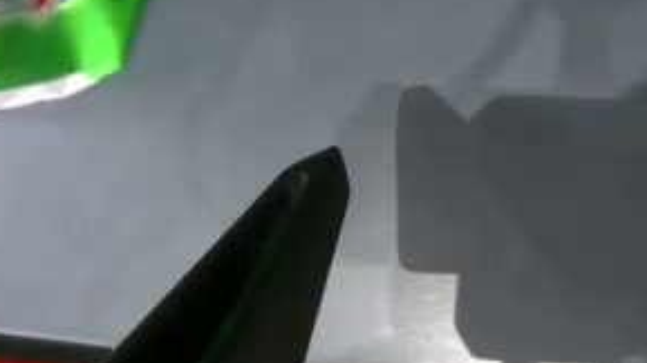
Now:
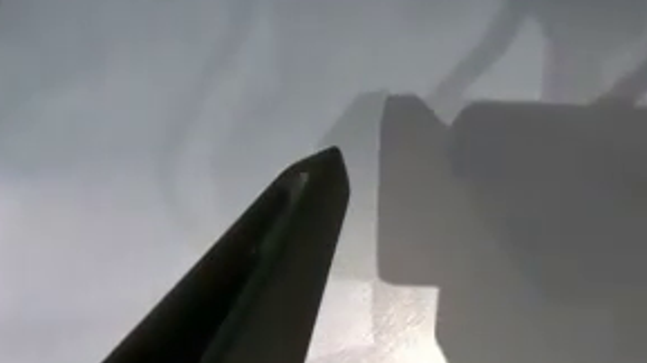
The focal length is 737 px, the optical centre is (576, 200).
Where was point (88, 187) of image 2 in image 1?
[274, 130]
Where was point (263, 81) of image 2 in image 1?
[457, 36]
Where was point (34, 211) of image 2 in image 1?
[218, 151]
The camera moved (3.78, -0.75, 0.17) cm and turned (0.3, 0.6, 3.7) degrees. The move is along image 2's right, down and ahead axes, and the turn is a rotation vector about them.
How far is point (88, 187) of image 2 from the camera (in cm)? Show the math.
Match in image 1: (274, 130)
Lens distortion: small
Without the rotation = (274, 130) rotated by (-0.3, -0.6, -3.7) degrees = (261, 154)
Shift in x = 261 − 88 = 173 px
Pixels from centre = 261 − 576 = -315 px
Depth = (focal length × move right − pixels from centre × move ahead) / shift = (737 × 3.78 − (-315) × 0.17) / 173 = (2785.86 − (-53.55)) / 173 = 2839.41 / 173 = 16.4 cm
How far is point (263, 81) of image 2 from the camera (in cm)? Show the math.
Match in image 1: (457, 36)
Lens distortion: small
Without the rotation = (457, 36) rotated by (-0.3, -0.6, -3.7) degrees = (439, 48)
Shift in x = 439 − 263 = 176 px
Pixels from centre = 439 − 576 = -137 px
Depth = (focal length × move right − pixels from centre × move ahead) / shift = (737 × 3.78 − (-137) × 0.17) / 176 = (2785.86 − (-23.29)) / 176 = 2809.15 / 176 = 16.0 cm
